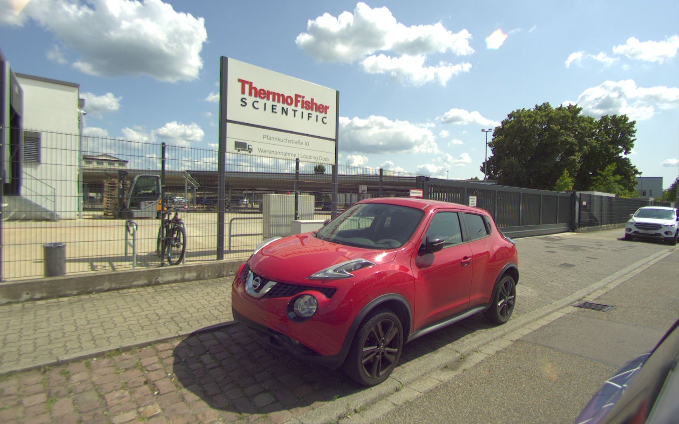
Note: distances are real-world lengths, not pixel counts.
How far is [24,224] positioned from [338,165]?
1049 centimetres

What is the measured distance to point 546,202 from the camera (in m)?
16.9

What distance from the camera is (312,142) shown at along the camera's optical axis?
8.81 meters

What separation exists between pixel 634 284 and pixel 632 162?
1659 inches

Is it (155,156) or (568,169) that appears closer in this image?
(155,156)

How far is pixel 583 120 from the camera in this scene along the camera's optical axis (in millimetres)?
39448

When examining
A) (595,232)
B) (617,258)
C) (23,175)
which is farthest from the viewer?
(595,232)

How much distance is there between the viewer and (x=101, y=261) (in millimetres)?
6677

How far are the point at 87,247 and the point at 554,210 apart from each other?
62.9 ft

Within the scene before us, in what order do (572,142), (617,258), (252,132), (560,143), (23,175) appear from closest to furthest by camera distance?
(252,132)
(617,258)
(23,175)
(560,143)
(572,142)

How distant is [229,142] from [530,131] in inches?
1594

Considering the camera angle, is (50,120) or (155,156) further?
(50,120)

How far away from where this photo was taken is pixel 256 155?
6.50 metres

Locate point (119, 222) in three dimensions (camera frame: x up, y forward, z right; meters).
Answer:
(-0.54, 13.60, -8.35)

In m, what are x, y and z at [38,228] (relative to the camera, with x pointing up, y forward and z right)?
(-0.57, 10.26, -8.68)

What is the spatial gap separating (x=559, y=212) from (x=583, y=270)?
11.3 m

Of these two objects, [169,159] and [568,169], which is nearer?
[169,159]

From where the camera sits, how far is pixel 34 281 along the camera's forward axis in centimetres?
447

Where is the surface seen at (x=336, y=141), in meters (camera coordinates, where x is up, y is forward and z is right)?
(1.70, 9.33, 0.04)

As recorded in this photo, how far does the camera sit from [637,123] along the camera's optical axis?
129ft

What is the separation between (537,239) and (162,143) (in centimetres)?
1429

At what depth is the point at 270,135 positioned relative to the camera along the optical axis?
803 cm

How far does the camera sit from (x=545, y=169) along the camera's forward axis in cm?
3852
